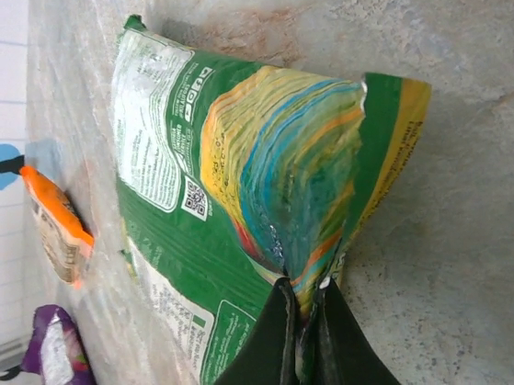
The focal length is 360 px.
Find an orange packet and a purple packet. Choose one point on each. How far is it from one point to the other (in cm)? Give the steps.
Orange packet: pixel (68, 244), depth ≈ 29.7 cm
Purple packet: pixel (53, 356), depth ≈ 35.3 cm
Offset in the image plane ≈ 13.4 cm
Depth offset = 35.3 - 29.7 = 5.6 cm
Distance = sqrt(offset in the image plane^2 + depth offset^2) = sqrt(13.4^2 + 5.6^2) = 14.5 cm
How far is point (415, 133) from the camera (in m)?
0.077
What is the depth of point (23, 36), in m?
0.376
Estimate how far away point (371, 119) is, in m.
0.073
